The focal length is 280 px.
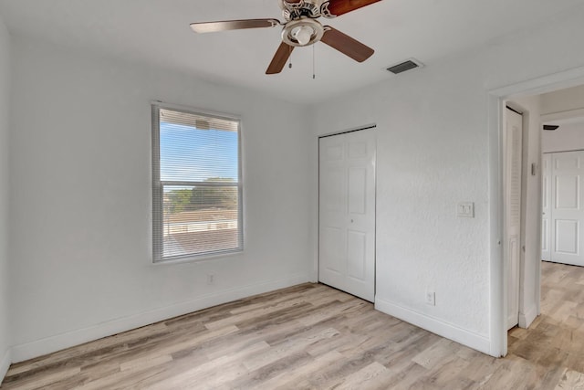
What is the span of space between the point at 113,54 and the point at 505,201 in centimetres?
351

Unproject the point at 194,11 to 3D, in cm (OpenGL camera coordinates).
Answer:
(-65, 122, -187)

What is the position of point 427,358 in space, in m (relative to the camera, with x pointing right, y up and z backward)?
(1.06, -1.28, -2.20)

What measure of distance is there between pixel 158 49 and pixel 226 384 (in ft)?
8.69

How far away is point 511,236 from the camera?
2574 mm

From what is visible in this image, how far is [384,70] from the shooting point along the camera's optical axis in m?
2.75

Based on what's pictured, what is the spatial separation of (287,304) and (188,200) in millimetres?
1613

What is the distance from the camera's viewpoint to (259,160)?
3482mm

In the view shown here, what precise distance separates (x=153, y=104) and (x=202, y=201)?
1.07 meters

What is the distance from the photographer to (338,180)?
3652mm

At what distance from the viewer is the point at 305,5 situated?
1.29 m

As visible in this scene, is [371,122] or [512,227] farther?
[371,122]

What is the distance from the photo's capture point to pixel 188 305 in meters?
2.98

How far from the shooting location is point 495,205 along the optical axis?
7.29 feet

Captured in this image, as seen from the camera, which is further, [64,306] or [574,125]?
[574,125]

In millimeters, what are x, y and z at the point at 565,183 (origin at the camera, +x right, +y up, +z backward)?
(4869, 211, -4992)

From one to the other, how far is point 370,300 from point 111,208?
2.87 metres

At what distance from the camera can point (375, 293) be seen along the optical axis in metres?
3.17

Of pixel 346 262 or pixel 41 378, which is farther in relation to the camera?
pixel 346 262

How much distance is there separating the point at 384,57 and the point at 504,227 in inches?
68.3

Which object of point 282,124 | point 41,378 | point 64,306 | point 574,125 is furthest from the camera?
point 574,125

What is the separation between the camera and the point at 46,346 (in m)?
2.24

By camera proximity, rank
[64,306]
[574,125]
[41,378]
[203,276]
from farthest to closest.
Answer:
[574,125] → [203,276] → [64,306] → [41,378]
